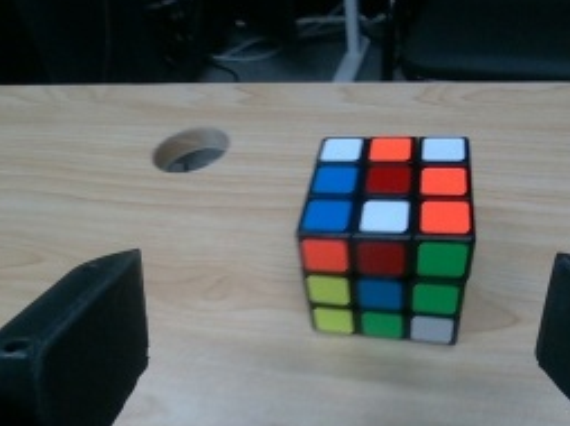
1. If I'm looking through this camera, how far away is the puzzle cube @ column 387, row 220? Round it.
15 cm.
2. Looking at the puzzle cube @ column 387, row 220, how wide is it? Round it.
5 cm.
